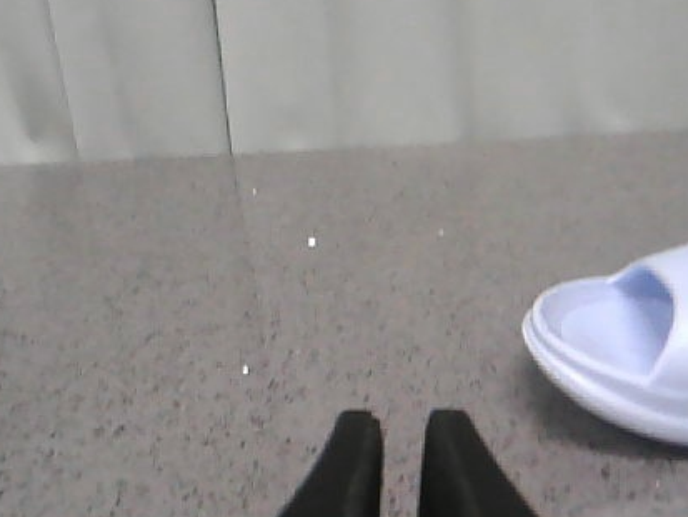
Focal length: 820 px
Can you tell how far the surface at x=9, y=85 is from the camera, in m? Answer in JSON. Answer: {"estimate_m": 0.651}
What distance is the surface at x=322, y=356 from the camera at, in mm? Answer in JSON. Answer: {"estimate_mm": 343}
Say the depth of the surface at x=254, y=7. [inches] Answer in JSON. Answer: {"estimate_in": 23.6}
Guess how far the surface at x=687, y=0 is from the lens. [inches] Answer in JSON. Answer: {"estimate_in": 22.8}
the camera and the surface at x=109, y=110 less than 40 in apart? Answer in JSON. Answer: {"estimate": true}
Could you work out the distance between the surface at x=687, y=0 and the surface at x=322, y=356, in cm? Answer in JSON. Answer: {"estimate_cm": 41.7}
